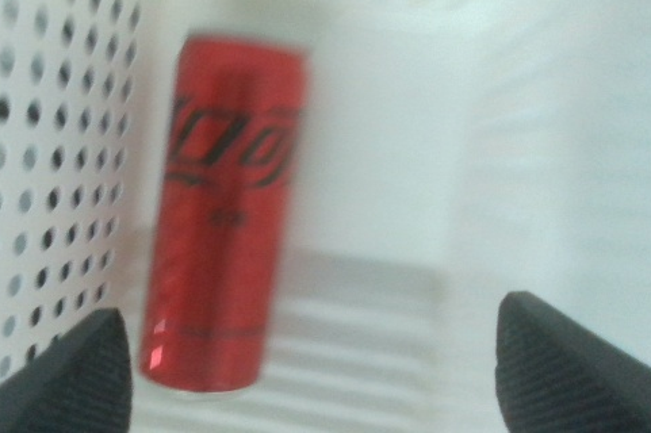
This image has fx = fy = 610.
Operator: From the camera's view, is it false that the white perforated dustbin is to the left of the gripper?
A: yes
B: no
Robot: B
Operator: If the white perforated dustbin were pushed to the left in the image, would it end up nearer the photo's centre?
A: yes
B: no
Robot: B
